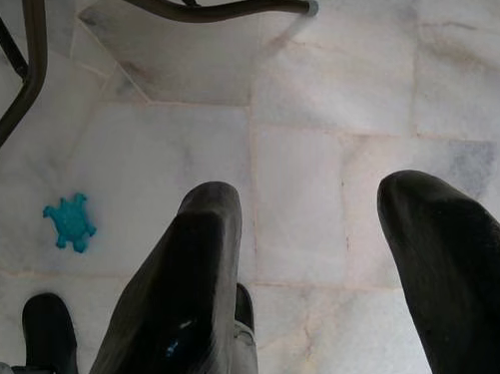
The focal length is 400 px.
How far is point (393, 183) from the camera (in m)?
0.097
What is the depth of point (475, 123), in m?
0.687
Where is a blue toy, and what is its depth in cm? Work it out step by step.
Pixel: (69, 223)
Edges: (62, 198), (80, 252)
Span in pixels = √((80 - 62)² + (252 - 198)²) = 57 px
Actual span ≈ 9.2 cm
Depth = focal length · actual span / span in pixels = 400 · 9.2 / 57 = 64.6 cm
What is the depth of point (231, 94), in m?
0.683
